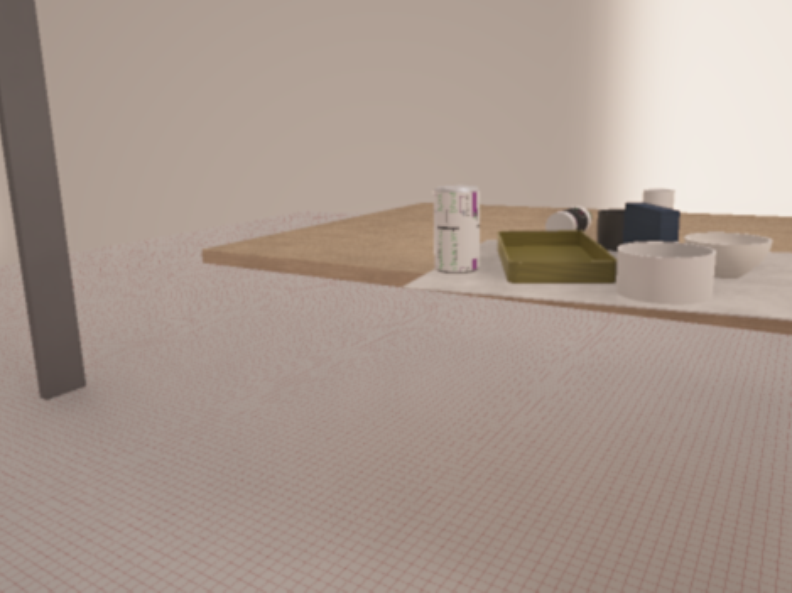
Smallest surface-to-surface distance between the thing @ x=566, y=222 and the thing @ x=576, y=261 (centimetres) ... 6.3
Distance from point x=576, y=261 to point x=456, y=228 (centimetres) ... 20.7
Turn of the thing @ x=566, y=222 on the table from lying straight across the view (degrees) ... 56
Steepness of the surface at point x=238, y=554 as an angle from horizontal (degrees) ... 0
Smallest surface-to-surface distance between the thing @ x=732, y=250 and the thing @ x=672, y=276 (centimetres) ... 3.8
